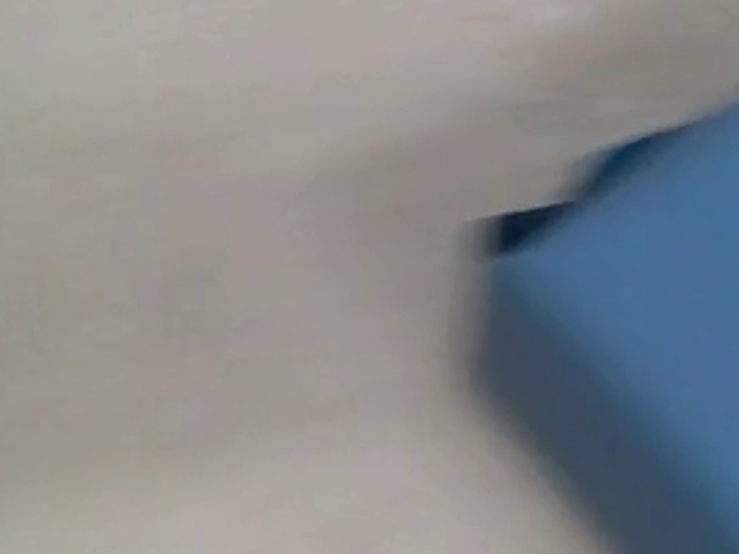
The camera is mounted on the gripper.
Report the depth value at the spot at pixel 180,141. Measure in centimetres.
The depth is 29.4 centimetres.
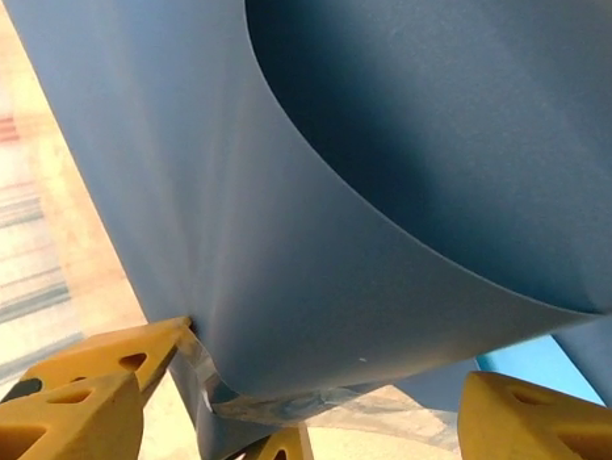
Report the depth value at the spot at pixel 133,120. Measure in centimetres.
The depth is 12.9 centimetres.
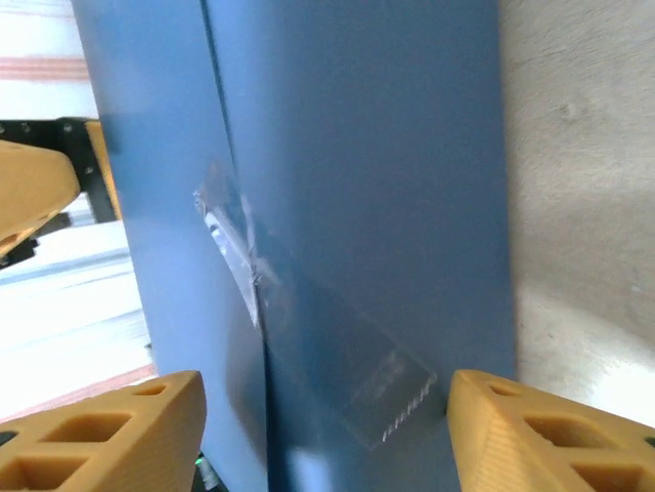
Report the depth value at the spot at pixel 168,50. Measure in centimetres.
The depth is 9.1 centimetres.
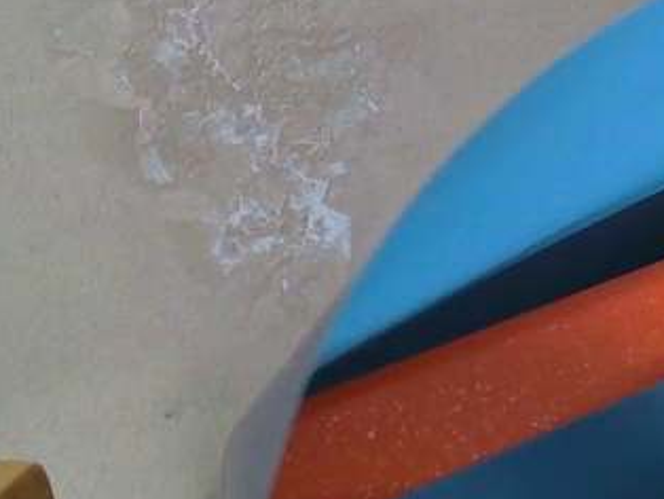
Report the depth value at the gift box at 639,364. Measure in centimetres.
The depth is 10.1 centimetres.
